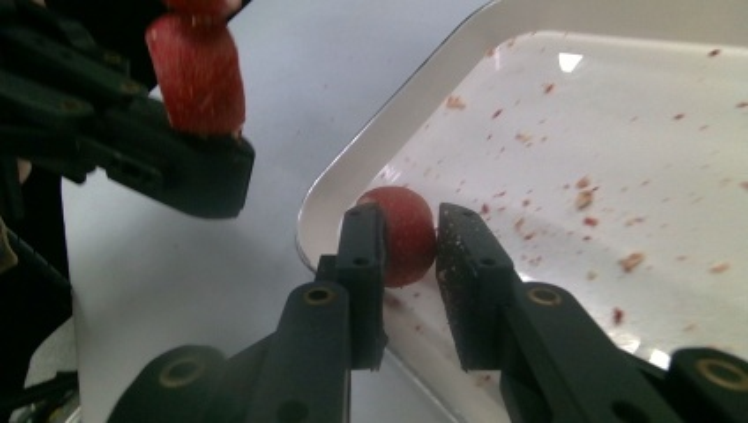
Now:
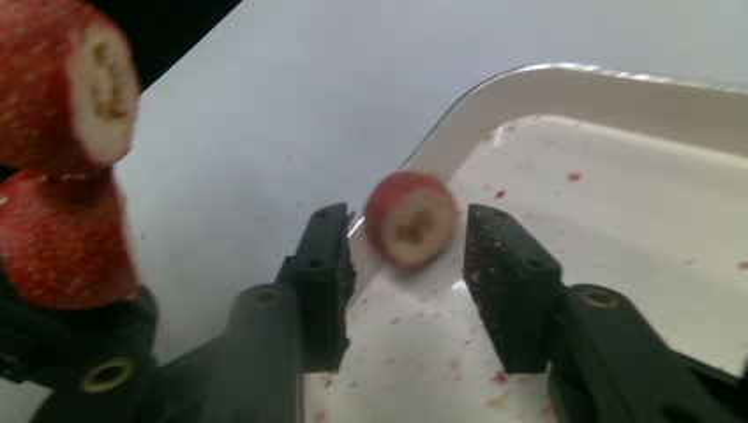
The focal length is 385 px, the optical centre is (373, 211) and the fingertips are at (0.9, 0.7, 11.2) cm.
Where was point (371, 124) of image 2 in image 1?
[394, 54]
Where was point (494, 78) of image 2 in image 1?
[495, 1]
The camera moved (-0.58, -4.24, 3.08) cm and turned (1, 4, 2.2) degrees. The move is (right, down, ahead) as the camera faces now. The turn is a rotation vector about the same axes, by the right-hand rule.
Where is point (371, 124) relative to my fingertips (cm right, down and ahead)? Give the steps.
Same point in image 1: (394, 54)
Lens distortion: small
Without the rotation = (394, 54) rotated by (-1, -4, -2.2) degrees = (361, 62)
Parallax in y = 62 - 124 = -62 px
Pixels from centre = 62 - 211 = -149 px
Depth = (focal length · move down - pixels from centre · move ahead) / parallax = (385 · (-4.24) - (-149) · 3.08) / (-62) = (-1632.4 - (-458.92)) / (-62) = -1173.48 / (-62) = 18.9 cm
Right of the camera = (x - centre x) · depth / focal length = (371 - 373) · 18.9 / 385 = -0.1 cm
Down from the camera = (y - centre y) · depth / focal length = (124 - 211) · 18.9 / 385 = -4.3 cm
From the fingertips = (right, down, depth) - fingertips = (-0.1, -4.3, 18.9) - (0.9, 0.7, 11.2) = (-1.0, -5.0, 7.7) cm
Between the fingers? no
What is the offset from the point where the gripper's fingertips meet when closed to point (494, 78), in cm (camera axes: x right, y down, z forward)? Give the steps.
Same point in image 1: (495, 1)
Lens distortion: small
Without the rotation = (495, 1) rotated by (-1, -4, -2.2) degrees = (457, 10)
Parallax in y = 10 - 78 = -68 px
Pixels from centre = 10 - 211 = -201 px
Depth = (focal length · move down - pixels from centre · move ahead) / parallax = (385 · (-4.24) - (-201) · 3.08) / (-68) = (-1632.4 - (-619.08)) / (-68) = -1013.32 / (-68) = 14.9 cm
Right of the camera = (x - centre x) · depth / focal length = (494 - 373) · 14.9 / 385 = 4.7 cm
Down from the camera = (y - centre y) · depth / focal length = (78 - 211) · 14.9 / 385 = -5.1 cm
From the fingertips = (right, down, depth) - fingertips = (4.7, -5.1, 14.9) - (0.9, 0.7, 11.2) = (3.8, -5.8, 3.7) cm
Between the fingers? no
